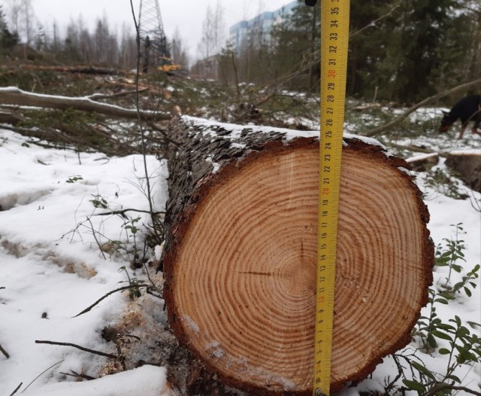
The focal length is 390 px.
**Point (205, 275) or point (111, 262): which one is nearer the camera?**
Point (205, 275) sits closer.

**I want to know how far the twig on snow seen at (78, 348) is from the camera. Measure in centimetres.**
It's about 39.4 cm away.

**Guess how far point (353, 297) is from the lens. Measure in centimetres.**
Around 37.2 cm.

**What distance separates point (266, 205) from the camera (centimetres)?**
Approximately 35.8 cm.

